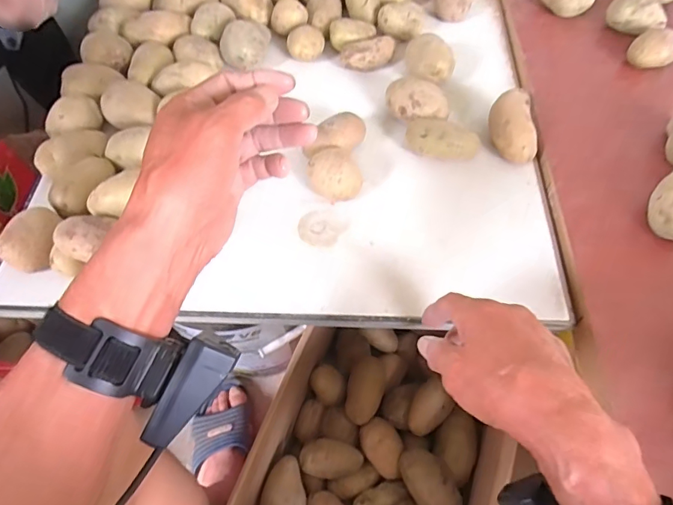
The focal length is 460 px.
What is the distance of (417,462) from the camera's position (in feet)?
1.906

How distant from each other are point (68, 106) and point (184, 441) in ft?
1.728

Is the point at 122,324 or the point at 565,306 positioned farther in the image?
the point at 565,306

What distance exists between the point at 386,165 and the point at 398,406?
34.5 cm

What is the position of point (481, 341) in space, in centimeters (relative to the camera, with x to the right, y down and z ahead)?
(9.5, 5.8, 30.3)

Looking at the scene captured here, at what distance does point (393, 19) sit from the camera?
629 mm

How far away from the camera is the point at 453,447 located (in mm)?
629

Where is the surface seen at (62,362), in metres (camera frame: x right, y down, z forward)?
(-0.144, 0.058, 0.244)

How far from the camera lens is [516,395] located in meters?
0.267

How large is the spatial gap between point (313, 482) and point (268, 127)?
0.504 m

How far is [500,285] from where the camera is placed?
47.3 centimetres

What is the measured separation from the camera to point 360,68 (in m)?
0.612

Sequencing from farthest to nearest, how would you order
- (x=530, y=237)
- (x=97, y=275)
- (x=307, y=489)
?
(x=307, y=489)
(x=530, y=237)
(x=97, y=275)

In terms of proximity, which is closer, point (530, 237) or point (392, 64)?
point (530, 237)

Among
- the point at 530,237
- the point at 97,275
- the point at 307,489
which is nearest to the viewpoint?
the point at 97,275

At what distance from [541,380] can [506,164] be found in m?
0.342

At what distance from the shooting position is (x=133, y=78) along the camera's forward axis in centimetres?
58.8

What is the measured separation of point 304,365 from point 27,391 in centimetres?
40.9

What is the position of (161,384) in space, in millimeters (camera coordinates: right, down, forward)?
(-103, 77, 272)

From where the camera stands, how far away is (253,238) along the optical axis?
495 mm

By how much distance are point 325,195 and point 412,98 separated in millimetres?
165

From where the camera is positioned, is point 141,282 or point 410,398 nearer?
point 141,282

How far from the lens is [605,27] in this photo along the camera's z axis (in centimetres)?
64.1
